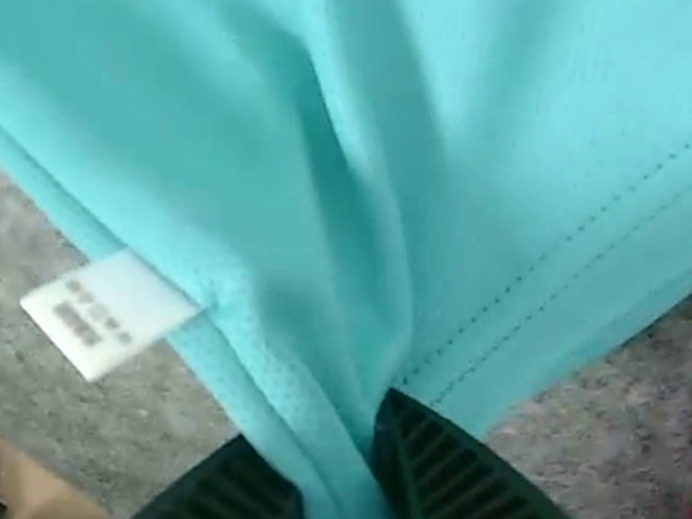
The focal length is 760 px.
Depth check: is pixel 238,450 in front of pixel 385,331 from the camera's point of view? Yes
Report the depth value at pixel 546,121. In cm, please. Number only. 13.4
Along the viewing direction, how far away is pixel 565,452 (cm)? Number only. 17.9
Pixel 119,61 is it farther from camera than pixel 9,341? No
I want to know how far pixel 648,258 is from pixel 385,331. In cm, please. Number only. 5.0
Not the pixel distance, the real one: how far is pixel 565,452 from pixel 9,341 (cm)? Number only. 14.1
